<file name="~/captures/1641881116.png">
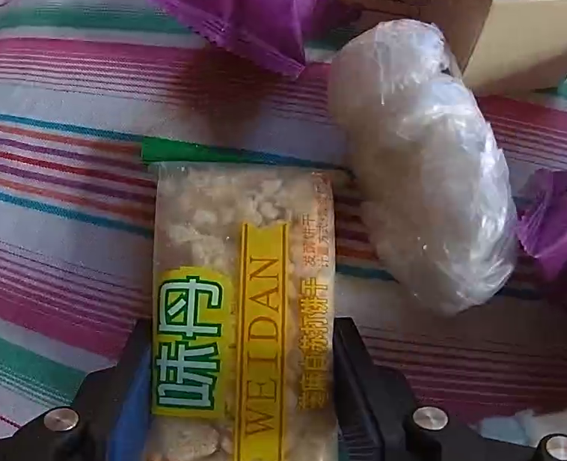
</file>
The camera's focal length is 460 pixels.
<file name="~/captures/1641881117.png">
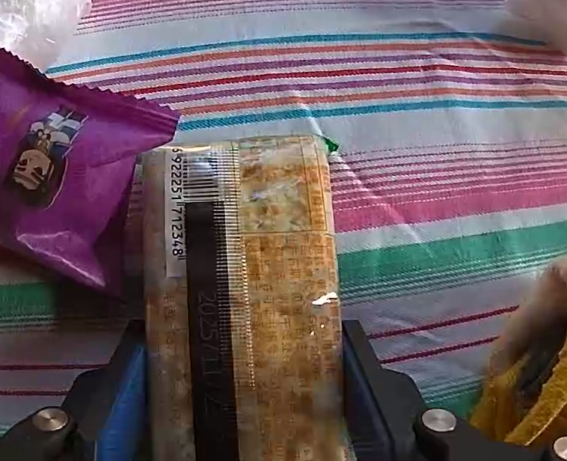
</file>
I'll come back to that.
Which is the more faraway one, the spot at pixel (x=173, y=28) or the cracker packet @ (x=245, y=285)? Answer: the spot at pixel (x=173, y=28)
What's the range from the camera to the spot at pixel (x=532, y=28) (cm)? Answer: 16.1 centimeters
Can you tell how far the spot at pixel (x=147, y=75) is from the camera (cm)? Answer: 14.4 centimeters
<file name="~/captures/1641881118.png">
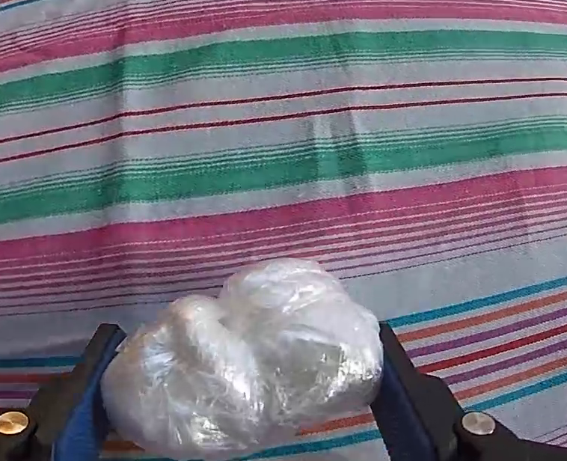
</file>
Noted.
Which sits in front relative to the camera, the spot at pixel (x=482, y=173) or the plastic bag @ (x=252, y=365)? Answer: the plastic bag @ (x=252, y=365)
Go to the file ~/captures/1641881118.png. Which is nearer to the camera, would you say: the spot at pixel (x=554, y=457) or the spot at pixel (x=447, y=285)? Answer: the spot at pixel (x=554, y=457)
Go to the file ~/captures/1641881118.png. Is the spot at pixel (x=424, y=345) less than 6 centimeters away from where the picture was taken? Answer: no
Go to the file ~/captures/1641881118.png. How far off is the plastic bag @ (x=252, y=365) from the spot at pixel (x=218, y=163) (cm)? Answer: 7.1 centimeters
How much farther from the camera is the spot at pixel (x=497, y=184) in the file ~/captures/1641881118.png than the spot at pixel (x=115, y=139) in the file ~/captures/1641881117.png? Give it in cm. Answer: 4.1 centimeters
